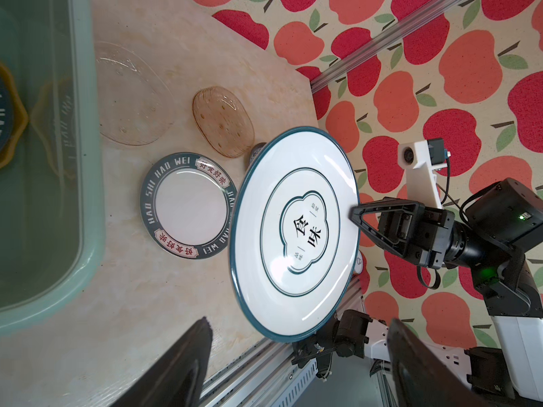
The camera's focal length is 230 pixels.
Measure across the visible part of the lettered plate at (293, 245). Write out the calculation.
Actual size ~ 16.9 cm
Opposite edges: (285, 341), (303, 127)
Size in pixels = sqrt((303 - 285)**2 + (341 - 127)**2) = 215 px
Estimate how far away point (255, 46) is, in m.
0.661
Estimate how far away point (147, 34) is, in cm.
41.6
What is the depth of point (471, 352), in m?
0.449
